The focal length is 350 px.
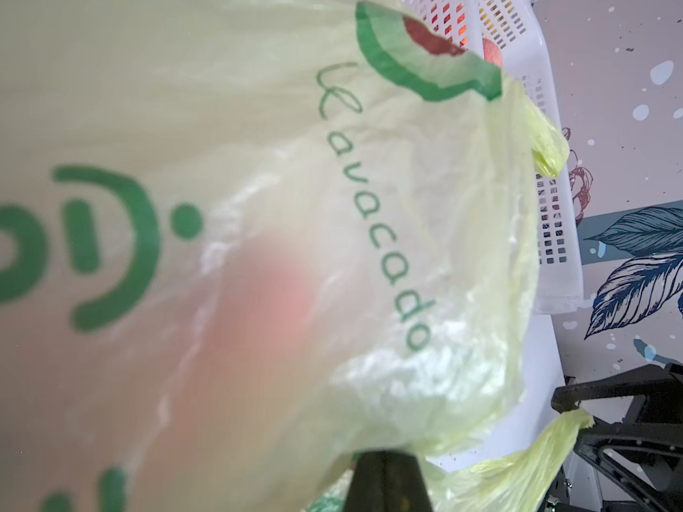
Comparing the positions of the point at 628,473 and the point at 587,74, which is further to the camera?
the point at 587,74

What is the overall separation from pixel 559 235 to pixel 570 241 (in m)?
0.016

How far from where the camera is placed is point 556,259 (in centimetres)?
41.3

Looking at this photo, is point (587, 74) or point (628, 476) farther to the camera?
point (587, 74)

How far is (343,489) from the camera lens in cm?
9.5

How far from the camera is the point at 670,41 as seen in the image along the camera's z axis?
19.57 inches

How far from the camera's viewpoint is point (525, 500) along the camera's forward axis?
0.145 meters

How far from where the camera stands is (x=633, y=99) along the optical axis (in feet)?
1.788

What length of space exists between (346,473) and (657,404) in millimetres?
246

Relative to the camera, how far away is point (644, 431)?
0.187 metres

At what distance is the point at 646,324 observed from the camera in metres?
0.598

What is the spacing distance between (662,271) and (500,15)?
1.654 feet

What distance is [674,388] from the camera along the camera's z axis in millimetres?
212

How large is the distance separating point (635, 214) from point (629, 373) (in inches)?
19.73

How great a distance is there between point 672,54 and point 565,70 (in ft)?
0.518

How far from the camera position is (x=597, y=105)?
0.582m

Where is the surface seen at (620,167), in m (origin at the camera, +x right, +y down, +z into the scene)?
(0.503, -0.149, 0.578)

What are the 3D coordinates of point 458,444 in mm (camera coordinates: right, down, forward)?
(31, 46, 93)

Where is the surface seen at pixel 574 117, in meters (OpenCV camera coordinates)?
(0.441, -0.246, 0.611)

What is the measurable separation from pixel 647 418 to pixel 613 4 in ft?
2.143
